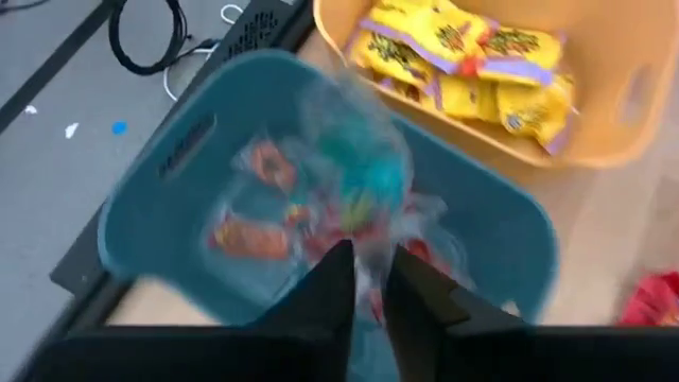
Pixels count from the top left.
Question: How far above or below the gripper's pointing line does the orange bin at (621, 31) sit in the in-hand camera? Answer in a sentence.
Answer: In the wrist view, the vertical jog that puts the tool tip in line with the orange bin at (621, 31) is 8.1 centimetres up.

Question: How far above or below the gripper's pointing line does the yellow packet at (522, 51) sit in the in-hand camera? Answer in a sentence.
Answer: In the wrist view, the vertical jog that puts the tool tip in line with the yellow packet at (522, 51) is 6.8 centimetres up.

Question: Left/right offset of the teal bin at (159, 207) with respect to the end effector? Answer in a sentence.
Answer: The side offset from the fingertips to the teal bin at (159, 207) works out to 11.2 centimetres left.

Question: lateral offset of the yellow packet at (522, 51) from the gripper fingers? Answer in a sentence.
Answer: Centering the tool tip on the yellow packet at (522, 51) calls for a sideways translation of 11.8 centimetres right.

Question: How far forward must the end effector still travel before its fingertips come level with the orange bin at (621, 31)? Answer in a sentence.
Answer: Measured along the approach axis, the fingertips are short of the orange bin at (621, 31) by 15.9 centimetres.

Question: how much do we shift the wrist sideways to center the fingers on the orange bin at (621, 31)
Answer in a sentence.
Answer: The sideways correction needed to align the end effector with the orange bin at (621, 31) is 17.9 centimetres right.

